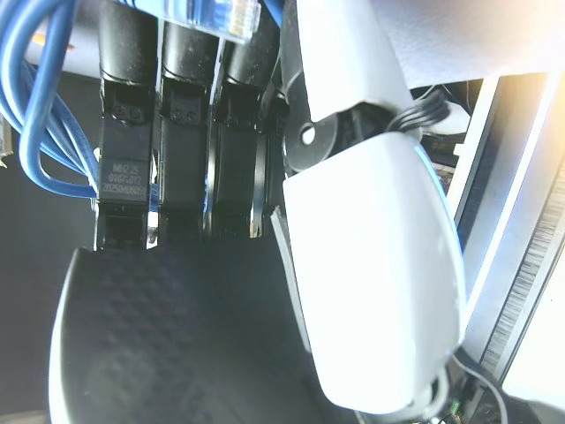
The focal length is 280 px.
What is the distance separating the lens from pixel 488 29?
0.443 feet

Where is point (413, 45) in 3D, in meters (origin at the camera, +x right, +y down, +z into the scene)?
(0.082, -0.115, 0.172)

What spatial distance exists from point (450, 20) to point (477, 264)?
34.0 centimetres

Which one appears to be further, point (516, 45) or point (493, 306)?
point (493, 306)

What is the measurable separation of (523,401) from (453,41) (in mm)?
412

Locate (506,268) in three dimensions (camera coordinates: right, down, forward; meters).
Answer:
(0.284, 0.051, 0.346)

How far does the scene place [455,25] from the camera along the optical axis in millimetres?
138

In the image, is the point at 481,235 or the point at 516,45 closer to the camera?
the point at 516,45

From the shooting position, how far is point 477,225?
38.4 centimetres

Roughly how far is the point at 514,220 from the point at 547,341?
0.148m

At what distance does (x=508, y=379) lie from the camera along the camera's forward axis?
339 millimetres

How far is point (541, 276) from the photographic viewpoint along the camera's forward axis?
31.6cm

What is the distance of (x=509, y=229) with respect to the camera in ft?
1.141

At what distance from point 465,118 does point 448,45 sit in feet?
2.519

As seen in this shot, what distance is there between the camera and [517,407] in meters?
0.317

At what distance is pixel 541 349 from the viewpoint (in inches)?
12.44

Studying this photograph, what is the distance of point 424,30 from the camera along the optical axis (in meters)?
0.151

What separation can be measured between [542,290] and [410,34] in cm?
33.3

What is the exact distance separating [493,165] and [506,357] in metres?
0.251

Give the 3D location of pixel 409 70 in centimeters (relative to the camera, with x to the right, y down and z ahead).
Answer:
(9.8, -12.3, 21.3)
